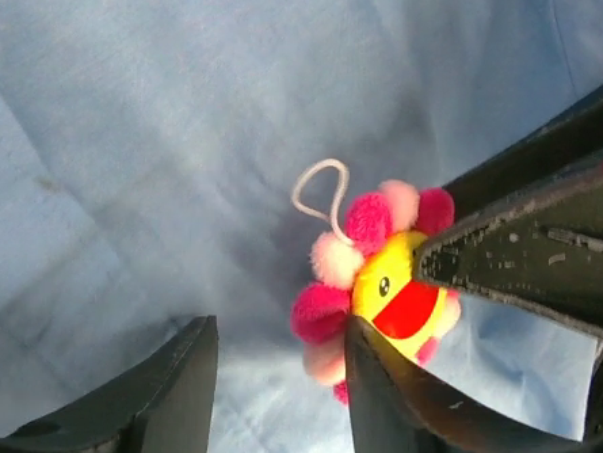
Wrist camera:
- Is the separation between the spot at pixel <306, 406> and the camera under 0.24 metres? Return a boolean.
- true
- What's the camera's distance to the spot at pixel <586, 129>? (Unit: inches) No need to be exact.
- Maybe 6 inches.
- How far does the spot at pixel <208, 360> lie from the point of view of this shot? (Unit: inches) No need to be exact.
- It's roughly 5 inches from the lens.
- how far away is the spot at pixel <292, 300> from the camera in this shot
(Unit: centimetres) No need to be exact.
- It's roughly 17 centimetres from the lens.
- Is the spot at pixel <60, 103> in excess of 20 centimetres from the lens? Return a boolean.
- false
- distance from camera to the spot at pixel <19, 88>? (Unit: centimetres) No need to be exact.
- About 11 centimetres.
